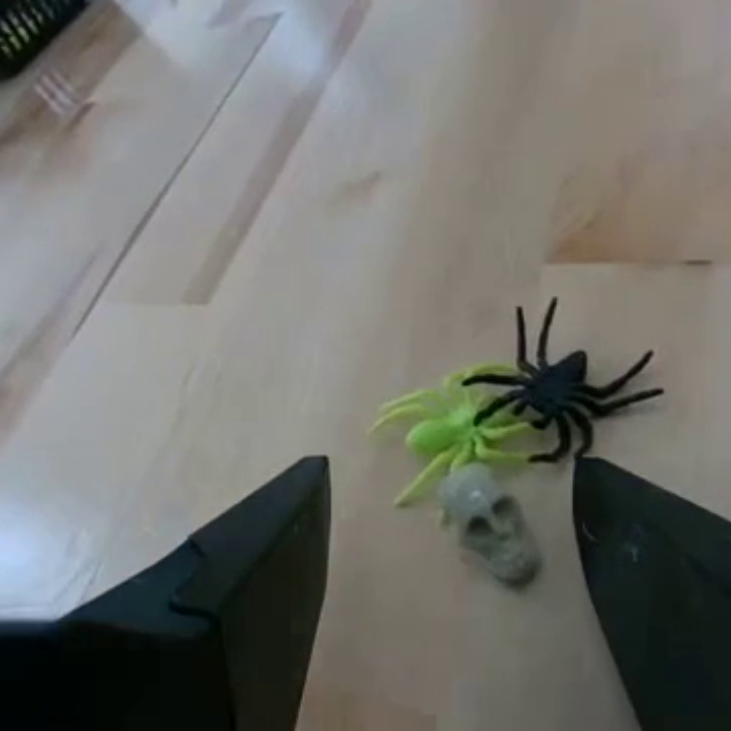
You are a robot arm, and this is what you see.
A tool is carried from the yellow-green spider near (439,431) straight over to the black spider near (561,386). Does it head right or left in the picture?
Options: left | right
right
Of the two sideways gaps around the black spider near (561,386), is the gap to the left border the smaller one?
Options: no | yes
no
